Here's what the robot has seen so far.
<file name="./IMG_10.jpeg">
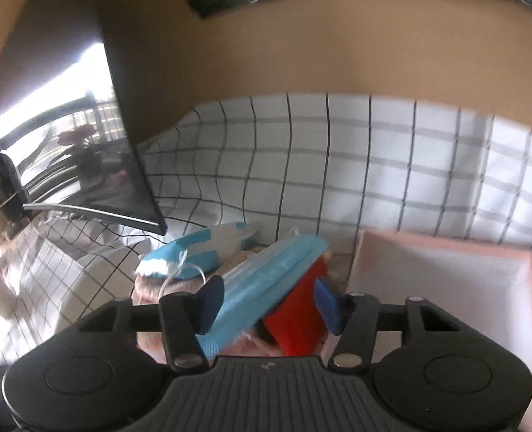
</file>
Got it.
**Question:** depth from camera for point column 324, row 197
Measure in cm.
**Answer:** 29.6 cm

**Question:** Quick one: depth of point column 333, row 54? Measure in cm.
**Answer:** 22.9 cm

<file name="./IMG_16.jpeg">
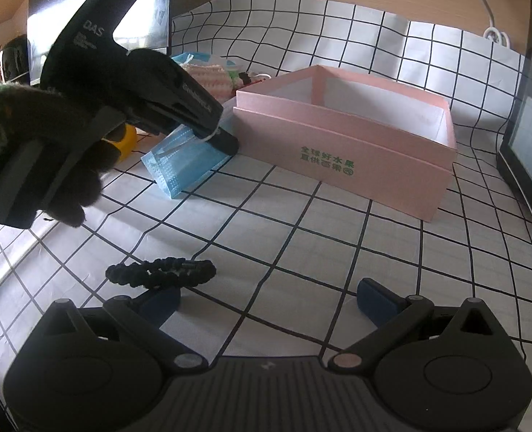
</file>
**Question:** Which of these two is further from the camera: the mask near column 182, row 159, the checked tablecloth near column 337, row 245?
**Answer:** The mask

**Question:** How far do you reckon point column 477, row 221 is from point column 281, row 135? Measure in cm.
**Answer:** 20.2 cm

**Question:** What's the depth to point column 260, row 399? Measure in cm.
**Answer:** 4.4 cm

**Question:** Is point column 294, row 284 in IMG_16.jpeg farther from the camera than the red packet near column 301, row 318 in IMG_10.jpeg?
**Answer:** No

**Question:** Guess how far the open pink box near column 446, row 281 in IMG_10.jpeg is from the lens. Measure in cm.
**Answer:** 23.3 cm

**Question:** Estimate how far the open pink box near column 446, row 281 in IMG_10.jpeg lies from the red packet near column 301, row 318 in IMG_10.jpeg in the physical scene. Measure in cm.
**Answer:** 16.3 cm

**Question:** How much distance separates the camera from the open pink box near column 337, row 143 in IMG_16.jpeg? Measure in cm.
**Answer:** 20.8 cm

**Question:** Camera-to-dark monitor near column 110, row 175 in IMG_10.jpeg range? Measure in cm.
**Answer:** 27.6 cm

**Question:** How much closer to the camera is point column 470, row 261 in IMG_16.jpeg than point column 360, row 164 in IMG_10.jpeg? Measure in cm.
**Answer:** 10.6 cm

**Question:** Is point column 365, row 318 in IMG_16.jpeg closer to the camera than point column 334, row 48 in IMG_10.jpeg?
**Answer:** Yes

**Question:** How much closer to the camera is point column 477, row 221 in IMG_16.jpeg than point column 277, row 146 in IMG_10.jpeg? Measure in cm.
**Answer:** 11.2 cm

